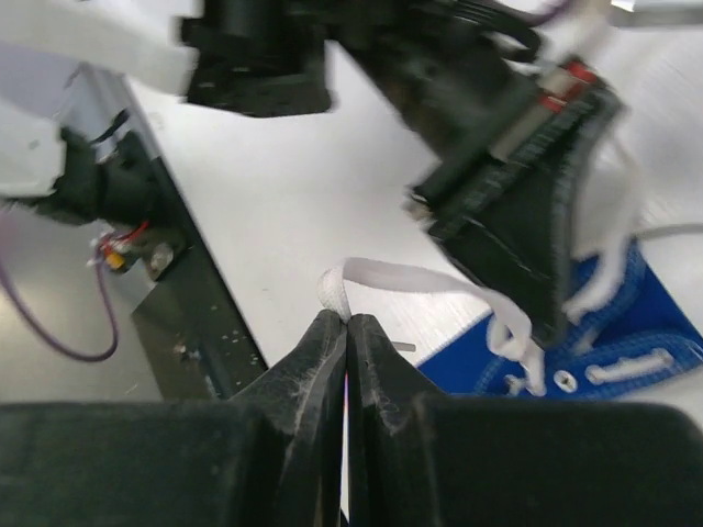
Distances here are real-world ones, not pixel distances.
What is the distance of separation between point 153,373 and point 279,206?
9.44 inches

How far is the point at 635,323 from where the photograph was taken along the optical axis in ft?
0.832

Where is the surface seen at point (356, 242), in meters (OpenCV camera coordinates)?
(0.004, -0.018, 0.404)

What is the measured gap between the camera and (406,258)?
376 mm

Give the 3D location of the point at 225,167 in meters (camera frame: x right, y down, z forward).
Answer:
(-0.133, -0.102, 0.502)

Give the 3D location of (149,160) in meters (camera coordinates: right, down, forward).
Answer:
(-0.238, -0.122, 0.560)

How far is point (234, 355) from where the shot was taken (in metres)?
0.459

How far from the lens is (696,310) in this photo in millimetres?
256

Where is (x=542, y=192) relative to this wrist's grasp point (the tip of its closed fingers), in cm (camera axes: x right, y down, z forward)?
(8.6, -4.9, 5.9)

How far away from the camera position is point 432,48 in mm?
218

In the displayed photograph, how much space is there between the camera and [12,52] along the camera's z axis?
63.3cm

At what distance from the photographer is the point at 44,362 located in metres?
0.648

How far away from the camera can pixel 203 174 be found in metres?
0.520

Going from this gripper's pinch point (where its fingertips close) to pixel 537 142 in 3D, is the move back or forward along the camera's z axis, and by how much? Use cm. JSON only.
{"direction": "forward", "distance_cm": 4.6}

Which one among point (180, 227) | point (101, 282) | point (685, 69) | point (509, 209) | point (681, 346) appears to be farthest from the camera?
point (101, 282)

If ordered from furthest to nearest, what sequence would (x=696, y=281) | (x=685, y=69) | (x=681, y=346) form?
(x=685, y=69) > (x=696, y=281) > (x=681, y=346)

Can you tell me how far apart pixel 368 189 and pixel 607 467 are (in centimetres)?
38.0

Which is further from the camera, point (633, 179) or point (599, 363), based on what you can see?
point (633, 179)

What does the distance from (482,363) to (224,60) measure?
0.745 ft

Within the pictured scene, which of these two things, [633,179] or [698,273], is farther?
[633,179]

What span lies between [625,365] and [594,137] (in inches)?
4.97

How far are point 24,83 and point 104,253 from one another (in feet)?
1.006

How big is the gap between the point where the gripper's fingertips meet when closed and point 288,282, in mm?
293

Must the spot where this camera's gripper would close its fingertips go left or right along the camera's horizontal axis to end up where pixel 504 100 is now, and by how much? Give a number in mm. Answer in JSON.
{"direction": "right", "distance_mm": 65}

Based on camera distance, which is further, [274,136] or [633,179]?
[274,136]

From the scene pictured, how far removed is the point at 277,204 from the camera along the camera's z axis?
45.7 centimetres

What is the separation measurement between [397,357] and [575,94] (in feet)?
0.468
